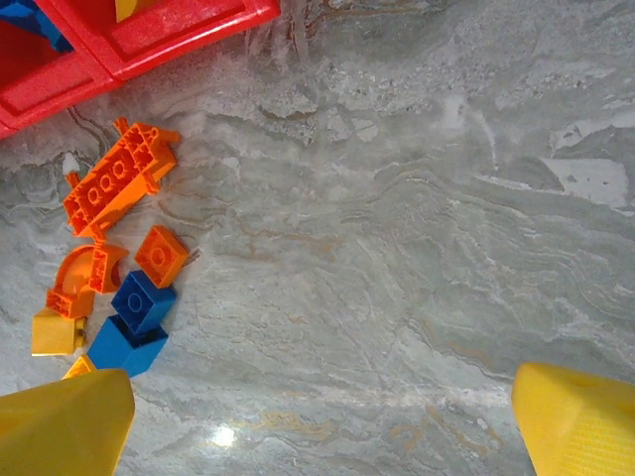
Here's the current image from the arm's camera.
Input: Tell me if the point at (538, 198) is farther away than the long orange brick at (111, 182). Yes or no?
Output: No.
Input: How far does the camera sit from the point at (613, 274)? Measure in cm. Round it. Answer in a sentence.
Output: The estimated depth of the point at (613, 274) from the camera is 17 cm.
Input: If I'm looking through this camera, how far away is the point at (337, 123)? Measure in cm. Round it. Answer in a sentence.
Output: The range from the camera to the point at (337, 123) is 22 cm.
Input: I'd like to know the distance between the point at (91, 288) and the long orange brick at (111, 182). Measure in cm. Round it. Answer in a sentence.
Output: Measured in 3D, the distance from the point at (91, 288) to the long orange brick at (111, 182) is 8 cm.
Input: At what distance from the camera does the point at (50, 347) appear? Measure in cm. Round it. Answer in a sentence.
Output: From where the picture was taken, the point at (50, 347) is about 30 cm away.
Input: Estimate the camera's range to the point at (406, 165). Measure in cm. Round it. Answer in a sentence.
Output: The point at (406, 165) is at a depth of 21 cm.
